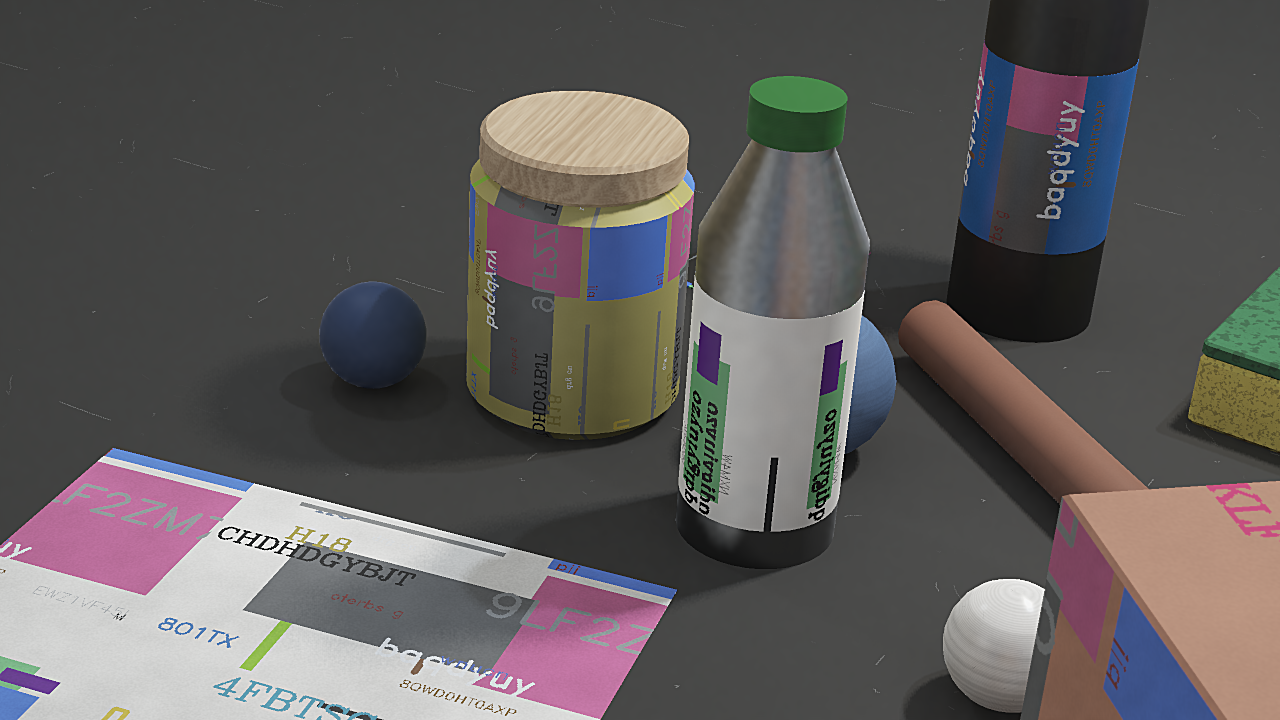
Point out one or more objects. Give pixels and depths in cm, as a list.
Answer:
- jar (578, 263): 70.0 cm

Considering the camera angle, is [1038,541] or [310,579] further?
[1038,541]

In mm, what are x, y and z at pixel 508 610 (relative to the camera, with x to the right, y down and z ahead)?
(-42, 80, 647)

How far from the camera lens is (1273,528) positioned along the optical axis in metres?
0.33

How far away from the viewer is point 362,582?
25.83 inches

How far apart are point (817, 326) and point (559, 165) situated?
11.3 cm

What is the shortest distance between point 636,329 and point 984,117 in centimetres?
18.1

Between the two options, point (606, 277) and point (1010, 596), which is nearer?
point (1010, 596)

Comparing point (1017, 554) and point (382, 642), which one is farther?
point (1017, 554)

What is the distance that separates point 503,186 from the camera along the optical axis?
703 millimetres

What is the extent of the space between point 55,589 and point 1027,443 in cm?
33.4

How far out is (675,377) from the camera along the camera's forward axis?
753 mm

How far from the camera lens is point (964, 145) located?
100.9 cm

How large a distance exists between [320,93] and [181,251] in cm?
18.8

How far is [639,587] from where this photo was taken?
66.3 cm

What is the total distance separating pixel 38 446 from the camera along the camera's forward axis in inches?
28.22

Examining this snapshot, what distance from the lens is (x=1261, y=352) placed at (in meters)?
0.76

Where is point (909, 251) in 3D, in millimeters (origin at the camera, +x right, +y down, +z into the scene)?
(119, -48, 898)
